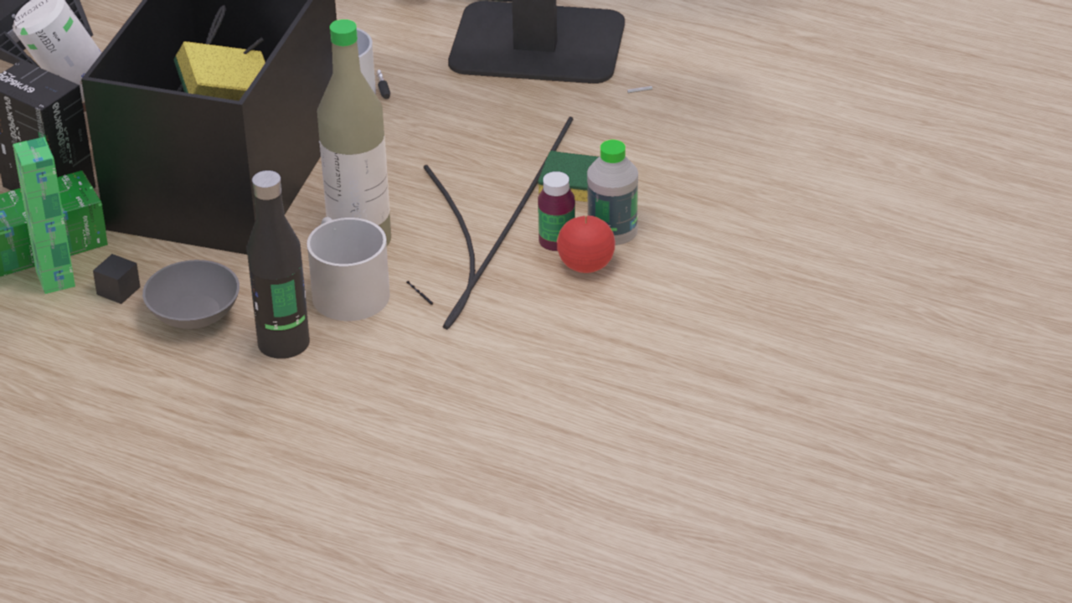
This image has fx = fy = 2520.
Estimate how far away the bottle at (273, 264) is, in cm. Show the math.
Real size: about 5.8 cm
Endpoints: (249, 267), (301, 261)
Size in the image = sqrt((301 - 249)^2 + (267 - 261)^2) = 52 px
Distance = focal length * real size / size in the image = 2520 * 5.8 / 52 = 281.1 cm
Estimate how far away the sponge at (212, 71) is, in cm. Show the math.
Real size: about 9.5 cm
Endpoints: (176, 66), (254, 77)
Size in the image = sqrt((254 - 176)^2 + (77 - 66)^2) = 79 px
Distance = focal length * real size / size in the image = 2520 * 9.5 / 79 = 303.0 cm
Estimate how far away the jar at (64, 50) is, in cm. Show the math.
Real size: about 7.2 cm
Endpoints: (42, 68), (88, 33)
Size in the image = sqrt((88 - 42)^2 + (68 - 33)^2) = 58 px
Distance = focal length * real size / size in the image = 2520 * 7.2 / 58 = 312.8 cm
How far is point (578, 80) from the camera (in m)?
3.27
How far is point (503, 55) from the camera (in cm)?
331.3
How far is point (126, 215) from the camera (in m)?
3.02
